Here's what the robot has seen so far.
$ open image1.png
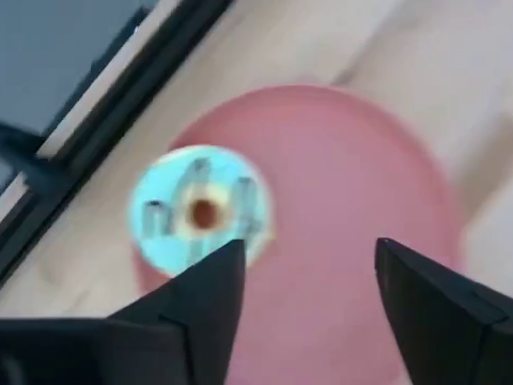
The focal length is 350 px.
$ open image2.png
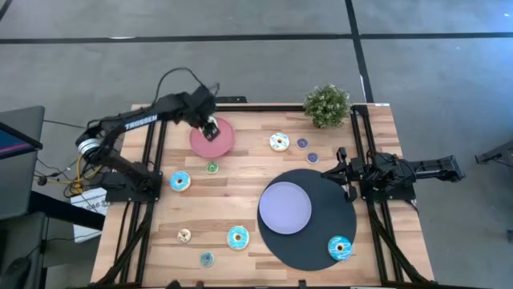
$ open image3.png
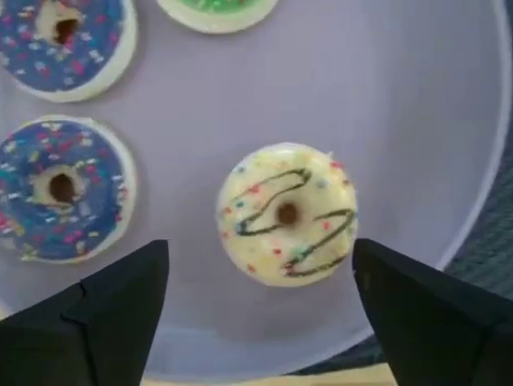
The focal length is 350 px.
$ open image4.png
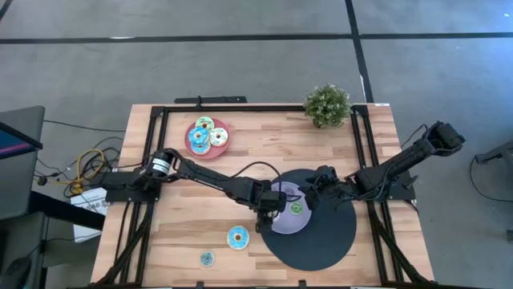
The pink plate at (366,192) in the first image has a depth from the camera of 9 in.
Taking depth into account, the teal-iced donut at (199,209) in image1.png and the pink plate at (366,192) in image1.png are 4 in apart.
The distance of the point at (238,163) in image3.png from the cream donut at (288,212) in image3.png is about 1 in.
